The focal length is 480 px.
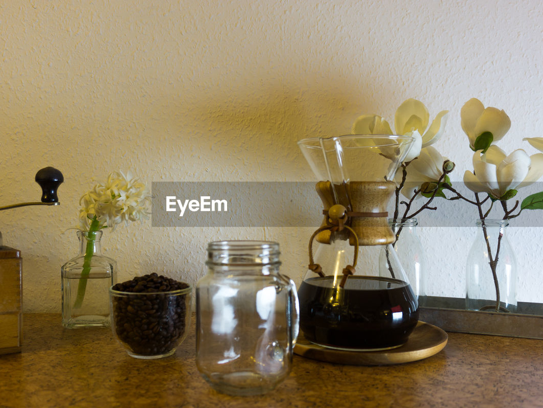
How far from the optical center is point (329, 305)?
63cm

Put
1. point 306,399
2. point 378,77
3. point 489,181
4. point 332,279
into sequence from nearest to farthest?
point 306,399, point 332,279, point 489,181, point 378,77

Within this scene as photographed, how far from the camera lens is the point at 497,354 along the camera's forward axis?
690 millimetres

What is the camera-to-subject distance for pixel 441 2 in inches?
36.2

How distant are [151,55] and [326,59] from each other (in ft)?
1.12

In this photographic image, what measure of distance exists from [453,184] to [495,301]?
23 cm

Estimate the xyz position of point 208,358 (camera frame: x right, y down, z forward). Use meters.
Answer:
(-0.08, 0.18, 0.56)

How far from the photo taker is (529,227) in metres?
0.93

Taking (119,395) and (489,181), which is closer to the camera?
(119,395)

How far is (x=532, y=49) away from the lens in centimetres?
91

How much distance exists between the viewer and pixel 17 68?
0.90 m

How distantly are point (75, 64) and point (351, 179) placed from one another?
60cm

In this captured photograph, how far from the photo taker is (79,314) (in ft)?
2.67

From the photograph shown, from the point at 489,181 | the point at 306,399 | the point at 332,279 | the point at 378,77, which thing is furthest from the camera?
the point at 378,77

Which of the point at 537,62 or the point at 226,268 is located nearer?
the point at 226,268

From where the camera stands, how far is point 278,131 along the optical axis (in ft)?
3.04

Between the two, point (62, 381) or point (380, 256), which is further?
point (380, 256)

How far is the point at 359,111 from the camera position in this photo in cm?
93

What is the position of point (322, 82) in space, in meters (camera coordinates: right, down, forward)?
(0.10, -0.23, 0.93)

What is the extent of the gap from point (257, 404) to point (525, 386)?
0.32 m

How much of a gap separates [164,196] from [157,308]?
1.07ft

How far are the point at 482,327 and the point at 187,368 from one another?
48 cm

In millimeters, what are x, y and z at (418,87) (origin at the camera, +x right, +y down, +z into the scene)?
(279, -220, 919)
